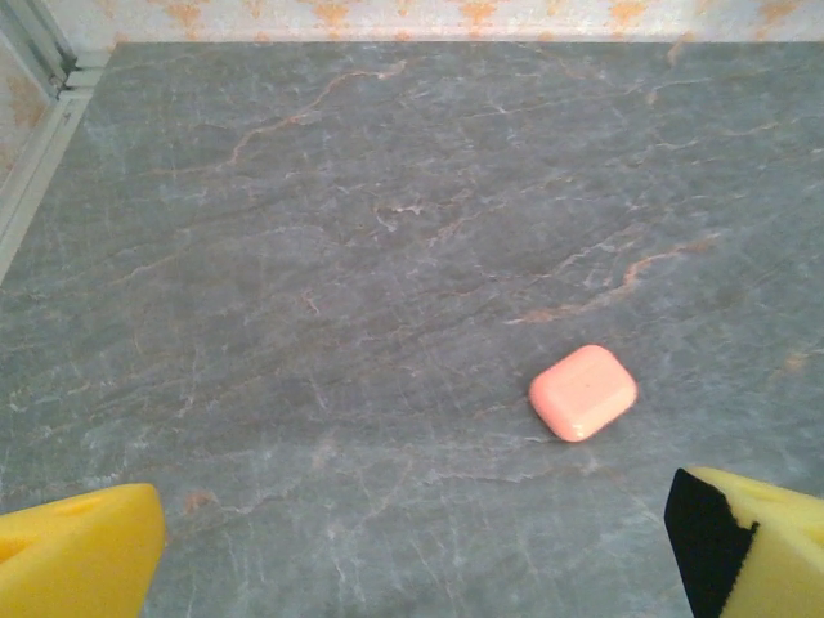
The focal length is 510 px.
Q1. Quick one: is the coral case under 4 centimeters wide? Format: JSON
A1. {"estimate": false}

Q2. depth from camera for the coral case
I need it in centimetres. Roughly is fine. Format: JSON
A2. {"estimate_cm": 29}

